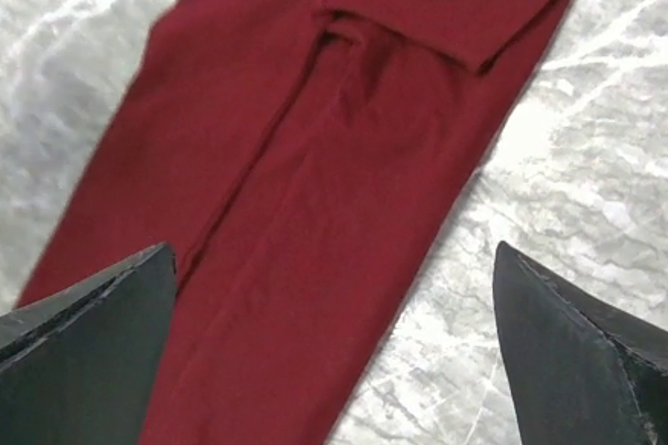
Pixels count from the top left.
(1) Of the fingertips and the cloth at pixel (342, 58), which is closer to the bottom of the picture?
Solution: The fingertips.
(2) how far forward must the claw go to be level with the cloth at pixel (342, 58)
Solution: Approximately 201 millimetres.
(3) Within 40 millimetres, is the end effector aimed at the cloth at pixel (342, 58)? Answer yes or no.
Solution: No.
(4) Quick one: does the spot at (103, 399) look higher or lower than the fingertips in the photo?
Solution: Lower.
